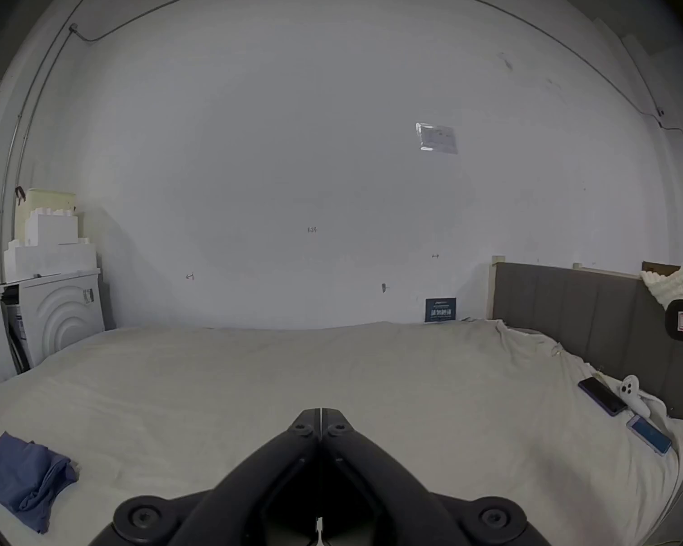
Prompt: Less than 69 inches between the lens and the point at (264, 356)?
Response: yes

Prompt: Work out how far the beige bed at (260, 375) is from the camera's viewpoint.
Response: roughly 25.6 inches

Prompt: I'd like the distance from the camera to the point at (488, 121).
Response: roughly 47.9 inches

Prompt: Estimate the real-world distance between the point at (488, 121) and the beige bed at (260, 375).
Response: roughly 68.5 inches

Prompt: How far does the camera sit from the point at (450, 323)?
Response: roughly 45.8 inches

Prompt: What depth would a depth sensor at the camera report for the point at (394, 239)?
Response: roughly 48.2 inches

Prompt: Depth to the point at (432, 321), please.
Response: roughly 49.8 inches

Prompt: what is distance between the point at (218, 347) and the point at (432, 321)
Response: roughly 40.3 inches

